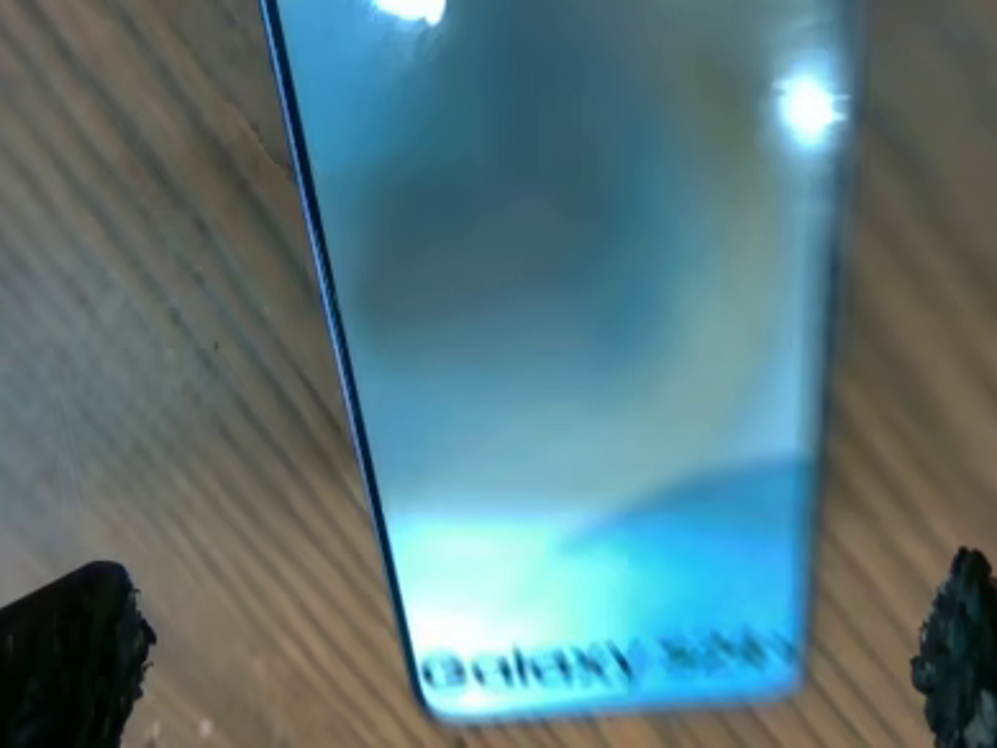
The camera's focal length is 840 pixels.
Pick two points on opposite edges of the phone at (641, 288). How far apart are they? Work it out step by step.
Actual span ~ 7.9 cm
Edges: (321, 288), (834, 288)
Span in pixels = 834 - 321 = 513 px
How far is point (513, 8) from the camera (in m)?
0.108
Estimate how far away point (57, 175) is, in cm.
12.5
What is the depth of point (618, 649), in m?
0.156
